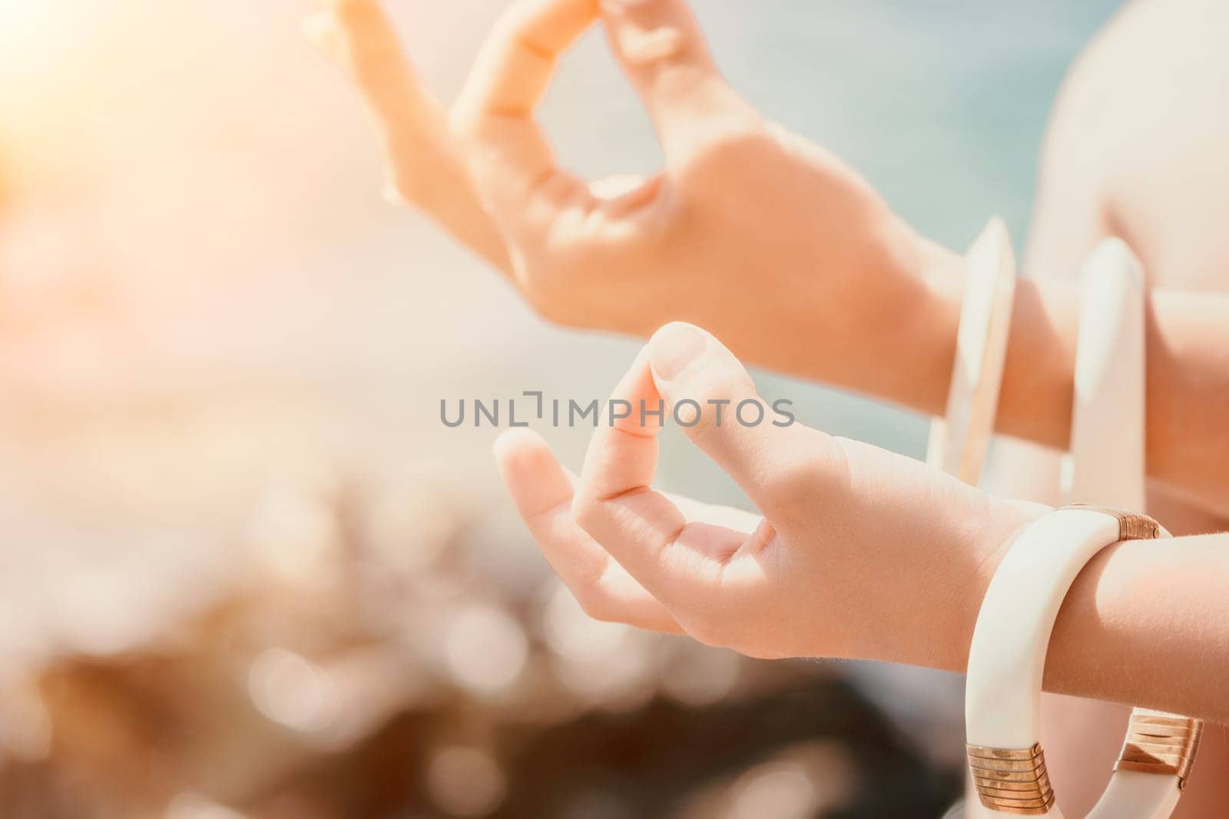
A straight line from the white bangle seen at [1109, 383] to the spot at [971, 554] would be twelve centimetres long.
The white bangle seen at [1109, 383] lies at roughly forty-one centimetres from the camera.
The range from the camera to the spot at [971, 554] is thirty-two centimetres.
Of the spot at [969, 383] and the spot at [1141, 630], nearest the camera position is the spot at [1141, 630].
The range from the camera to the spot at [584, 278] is forty-five centimetres.
